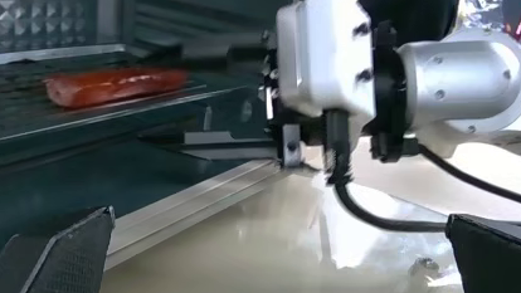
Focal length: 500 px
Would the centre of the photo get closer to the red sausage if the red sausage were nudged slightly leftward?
no
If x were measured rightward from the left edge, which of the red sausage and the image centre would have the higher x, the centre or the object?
the centre
